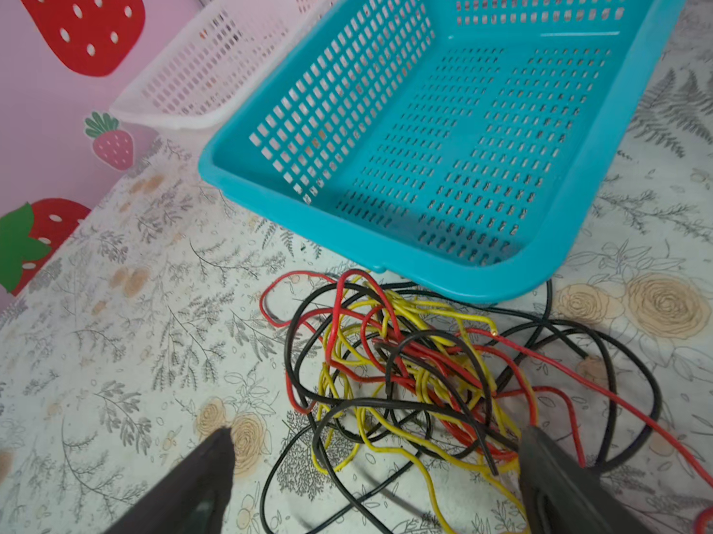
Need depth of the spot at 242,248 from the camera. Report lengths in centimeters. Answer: The camera is 35.8 centimeters from the spot at 242,248.
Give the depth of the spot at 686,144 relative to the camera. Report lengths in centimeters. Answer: Somewhere near 21.2 centimeters.
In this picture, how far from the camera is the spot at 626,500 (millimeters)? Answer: It's 148 millimeters away.
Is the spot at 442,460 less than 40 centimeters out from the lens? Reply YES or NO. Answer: YES.
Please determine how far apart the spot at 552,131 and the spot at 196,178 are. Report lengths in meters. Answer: roughly 0.443 meters
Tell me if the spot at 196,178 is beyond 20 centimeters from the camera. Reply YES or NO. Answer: YES.
